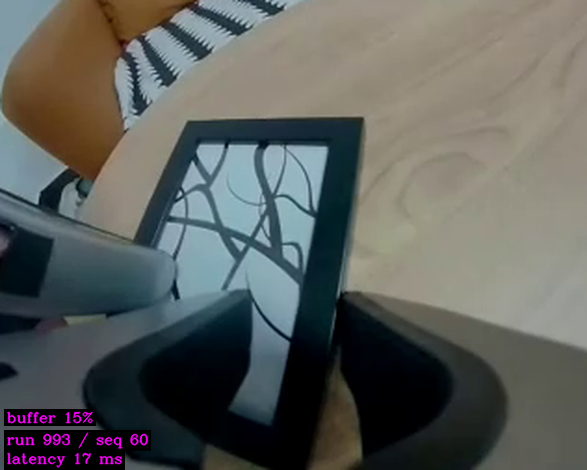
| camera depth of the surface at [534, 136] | 108 millimetres |
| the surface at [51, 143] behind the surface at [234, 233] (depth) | 131 millimetres |
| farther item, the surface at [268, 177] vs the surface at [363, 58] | The surface at [363, 58] |
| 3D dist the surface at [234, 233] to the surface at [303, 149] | 50 millimetres |
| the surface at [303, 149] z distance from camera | 126 millimetres |
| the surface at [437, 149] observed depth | 123 millimetres |
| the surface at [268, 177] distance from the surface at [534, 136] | 135 millimetres |
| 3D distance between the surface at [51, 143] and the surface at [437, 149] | 389 millimetres |
